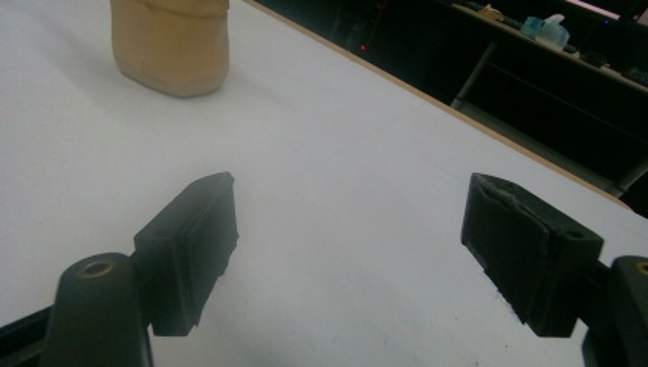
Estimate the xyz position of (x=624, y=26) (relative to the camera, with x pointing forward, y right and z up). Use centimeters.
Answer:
(118.5, 107.7, 56.0)

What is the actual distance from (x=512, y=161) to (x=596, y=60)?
100.6cm

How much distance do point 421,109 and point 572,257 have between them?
0.352 m

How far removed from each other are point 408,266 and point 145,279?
5.93 inches

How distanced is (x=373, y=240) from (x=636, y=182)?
5.297ft

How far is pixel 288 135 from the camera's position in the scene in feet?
0.836

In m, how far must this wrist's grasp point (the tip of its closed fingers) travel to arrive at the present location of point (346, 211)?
0.095

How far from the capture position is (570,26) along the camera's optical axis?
126.7cm

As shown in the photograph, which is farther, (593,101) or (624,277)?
(593,101)

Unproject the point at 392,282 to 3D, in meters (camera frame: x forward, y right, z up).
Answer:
(0.174, 0.036, -0.052)

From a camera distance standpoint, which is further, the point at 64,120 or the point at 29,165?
the point at 64,120

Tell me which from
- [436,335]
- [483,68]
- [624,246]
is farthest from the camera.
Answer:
[483,68]

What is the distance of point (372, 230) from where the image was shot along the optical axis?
201mm

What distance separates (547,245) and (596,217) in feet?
1.095

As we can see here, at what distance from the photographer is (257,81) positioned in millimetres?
312

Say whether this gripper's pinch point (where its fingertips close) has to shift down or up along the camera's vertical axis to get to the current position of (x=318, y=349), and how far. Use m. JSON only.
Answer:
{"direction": "down", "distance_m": 0.061}

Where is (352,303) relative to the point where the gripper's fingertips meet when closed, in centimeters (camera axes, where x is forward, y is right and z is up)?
(4.4, 0.5, -5.0)

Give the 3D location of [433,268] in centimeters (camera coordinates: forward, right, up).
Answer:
(19.3, 6.4, -4.9)

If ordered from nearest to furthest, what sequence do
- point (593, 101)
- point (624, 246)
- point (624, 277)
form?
point (624, 277) → point (624, 246) → point (593, 101)

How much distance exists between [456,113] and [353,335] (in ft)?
1.368

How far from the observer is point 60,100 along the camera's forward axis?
0.665 ft

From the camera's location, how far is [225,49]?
25.6cm

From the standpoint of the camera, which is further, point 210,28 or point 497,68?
point 497,68

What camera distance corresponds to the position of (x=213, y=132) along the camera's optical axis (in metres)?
0.226

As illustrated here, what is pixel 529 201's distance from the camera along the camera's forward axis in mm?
79

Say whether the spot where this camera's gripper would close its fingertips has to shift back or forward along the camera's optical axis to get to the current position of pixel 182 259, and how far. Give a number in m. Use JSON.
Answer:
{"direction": "back", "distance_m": 0.046}

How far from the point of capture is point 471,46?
1.466m
